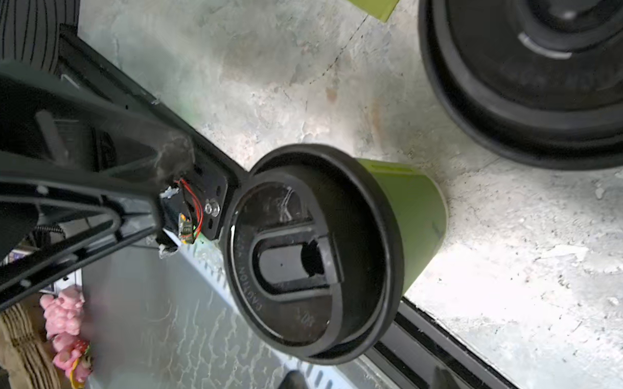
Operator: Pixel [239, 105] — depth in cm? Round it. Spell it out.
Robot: Thirty-three centimetres
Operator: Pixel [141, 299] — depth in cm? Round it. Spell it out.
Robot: Forty-nine centimetres
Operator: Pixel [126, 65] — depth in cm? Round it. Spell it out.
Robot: Forty-five centimetres
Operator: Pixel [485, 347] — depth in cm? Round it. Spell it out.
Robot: Twenty-one centimetres
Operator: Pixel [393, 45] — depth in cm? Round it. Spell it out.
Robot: Twenty-three centimetres
